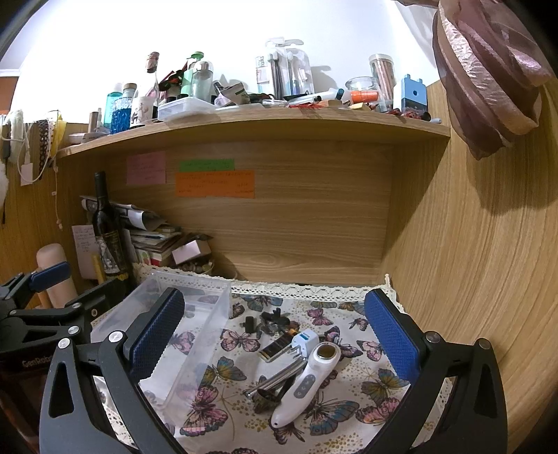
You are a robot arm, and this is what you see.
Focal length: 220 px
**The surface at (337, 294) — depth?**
43.0cm

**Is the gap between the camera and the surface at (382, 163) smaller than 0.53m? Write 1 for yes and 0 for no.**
1

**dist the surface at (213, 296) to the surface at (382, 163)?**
44.9cm

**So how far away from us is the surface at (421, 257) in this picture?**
29.6cm

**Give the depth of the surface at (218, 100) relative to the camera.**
26.3cm

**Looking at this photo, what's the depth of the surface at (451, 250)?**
21.7cm

